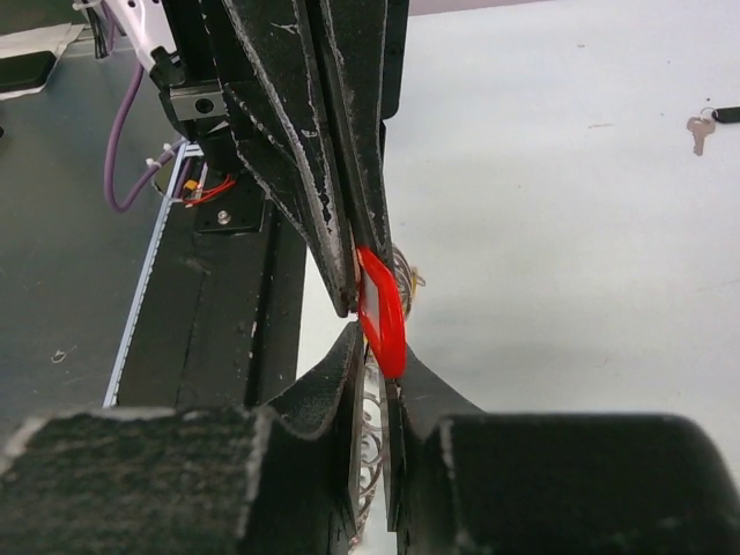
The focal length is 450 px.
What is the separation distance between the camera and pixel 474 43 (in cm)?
57.4

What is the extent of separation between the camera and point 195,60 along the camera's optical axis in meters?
0.372

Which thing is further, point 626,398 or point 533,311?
point 533,311

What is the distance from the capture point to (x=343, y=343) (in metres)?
0.119

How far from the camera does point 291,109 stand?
0.109 m

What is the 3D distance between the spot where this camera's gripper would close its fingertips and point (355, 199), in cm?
5.2

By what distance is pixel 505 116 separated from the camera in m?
0.506

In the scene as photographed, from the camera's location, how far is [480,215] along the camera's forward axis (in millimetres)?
445

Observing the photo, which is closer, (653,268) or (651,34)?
(653,268)

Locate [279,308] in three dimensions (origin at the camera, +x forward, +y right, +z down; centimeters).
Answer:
(42.5, -9.0, 2.6)

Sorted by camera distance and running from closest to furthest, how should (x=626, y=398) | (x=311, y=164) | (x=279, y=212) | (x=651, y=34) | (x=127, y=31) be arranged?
1. (x=311, y=164)
2. (x=626, y=398)
3. (x=127, y=31)
4. (x=279, y=212)
5. (x=651, y=34)

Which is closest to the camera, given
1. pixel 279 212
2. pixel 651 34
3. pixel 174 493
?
pixel 174 493

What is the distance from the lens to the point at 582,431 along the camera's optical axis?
3.3 centimetres

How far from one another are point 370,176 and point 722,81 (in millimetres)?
574

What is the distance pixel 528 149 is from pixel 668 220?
0.495 feet

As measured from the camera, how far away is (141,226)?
48.9 cm

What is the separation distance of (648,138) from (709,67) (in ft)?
0.447

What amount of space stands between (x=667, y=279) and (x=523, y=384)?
16.3 centimetres

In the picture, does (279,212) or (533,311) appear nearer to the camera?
(533,311)

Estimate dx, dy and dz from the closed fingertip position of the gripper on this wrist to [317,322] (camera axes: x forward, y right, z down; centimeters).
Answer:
(26.3, -5.1, 2.1)

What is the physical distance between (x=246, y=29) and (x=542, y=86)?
19.78 inches

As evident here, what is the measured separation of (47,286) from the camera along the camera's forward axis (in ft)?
1.523

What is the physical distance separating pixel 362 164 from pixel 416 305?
0.302 meters

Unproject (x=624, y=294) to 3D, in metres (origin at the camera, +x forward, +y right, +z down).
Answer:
(0.388, 0.216, 0.012)

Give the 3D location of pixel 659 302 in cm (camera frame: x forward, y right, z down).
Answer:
(38.1, 24.2, 1.9)

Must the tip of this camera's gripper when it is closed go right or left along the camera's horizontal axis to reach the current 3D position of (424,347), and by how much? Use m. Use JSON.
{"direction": "right", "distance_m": 0.044}

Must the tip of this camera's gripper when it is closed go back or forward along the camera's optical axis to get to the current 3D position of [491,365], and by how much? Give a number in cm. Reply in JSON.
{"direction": "forward", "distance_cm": 22.3}
